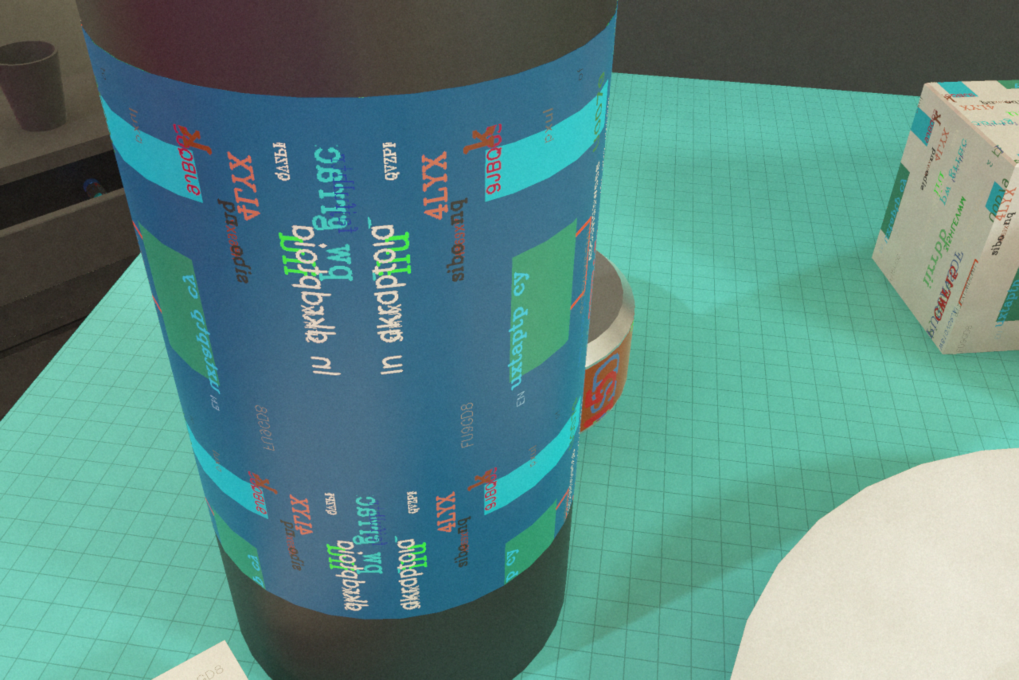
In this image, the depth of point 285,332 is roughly 15.3cm.
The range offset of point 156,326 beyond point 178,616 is 9.4cm.
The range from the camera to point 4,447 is 29.2cm.
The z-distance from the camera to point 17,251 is 91.3cm.
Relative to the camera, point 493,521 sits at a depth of 19.1cm.
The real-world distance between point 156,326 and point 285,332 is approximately 20.7cm.
